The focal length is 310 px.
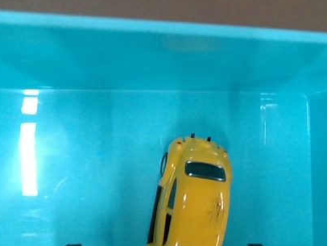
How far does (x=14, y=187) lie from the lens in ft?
0.639

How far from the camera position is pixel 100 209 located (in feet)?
0.678

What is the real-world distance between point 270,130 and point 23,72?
167 mm

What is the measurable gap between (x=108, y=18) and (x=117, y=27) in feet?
0.339

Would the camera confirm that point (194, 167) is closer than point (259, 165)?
Yes

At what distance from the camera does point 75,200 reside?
0.666 ft

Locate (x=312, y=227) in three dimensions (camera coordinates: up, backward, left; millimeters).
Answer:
(-83, -237, -119)

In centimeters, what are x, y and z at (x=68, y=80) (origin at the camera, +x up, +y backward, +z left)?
(2.4, -18.4, 5.5)

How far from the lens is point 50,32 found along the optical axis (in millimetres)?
119

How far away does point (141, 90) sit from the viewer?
0.210 meters

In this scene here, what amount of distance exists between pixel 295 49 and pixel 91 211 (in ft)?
0.510

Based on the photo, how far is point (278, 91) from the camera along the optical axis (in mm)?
227

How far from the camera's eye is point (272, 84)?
0.204 m

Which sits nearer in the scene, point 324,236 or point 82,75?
point 82,75

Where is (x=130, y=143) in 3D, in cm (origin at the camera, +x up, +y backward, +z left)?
(-1.4, -20.9, 2.2)

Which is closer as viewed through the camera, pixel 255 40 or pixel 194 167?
pixel 255 40

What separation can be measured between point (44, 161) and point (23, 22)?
107mm

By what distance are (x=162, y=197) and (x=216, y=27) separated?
0.374 ft

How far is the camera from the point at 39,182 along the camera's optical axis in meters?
0.198

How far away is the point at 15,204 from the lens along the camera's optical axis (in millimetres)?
195

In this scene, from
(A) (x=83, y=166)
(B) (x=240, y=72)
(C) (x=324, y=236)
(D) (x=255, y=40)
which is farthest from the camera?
(C) (x=324, y=236)

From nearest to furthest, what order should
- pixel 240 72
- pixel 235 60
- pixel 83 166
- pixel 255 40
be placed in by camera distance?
pixel 255 40, pixel 235 60, pixel 240 72, pixel 83 166

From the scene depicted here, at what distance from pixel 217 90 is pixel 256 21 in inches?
2.53
